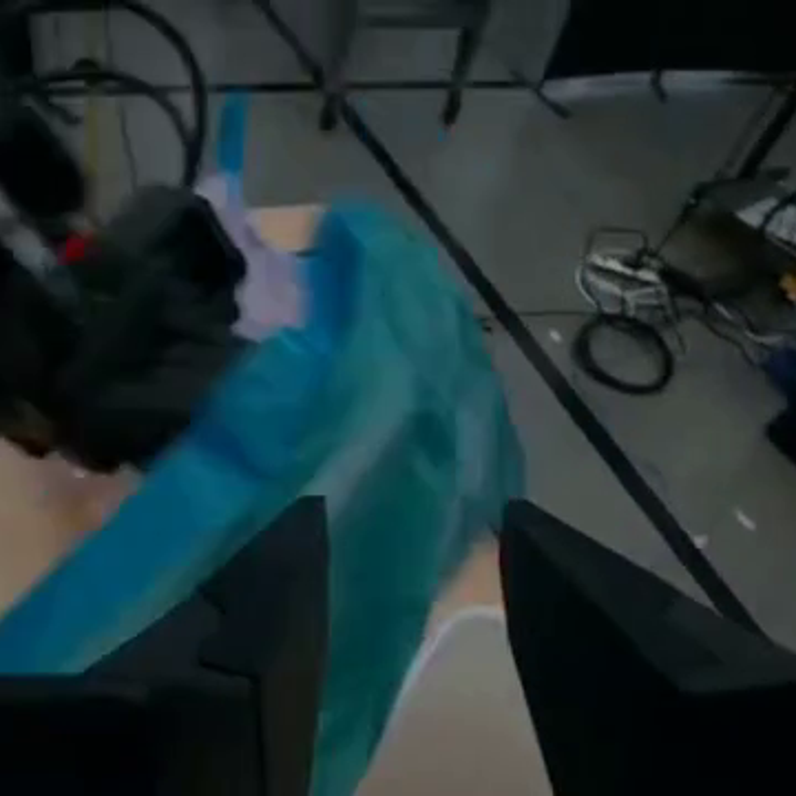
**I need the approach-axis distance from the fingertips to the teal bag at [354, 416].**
3.4 inches

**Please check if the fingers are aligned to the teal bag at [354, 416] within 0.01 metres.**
No

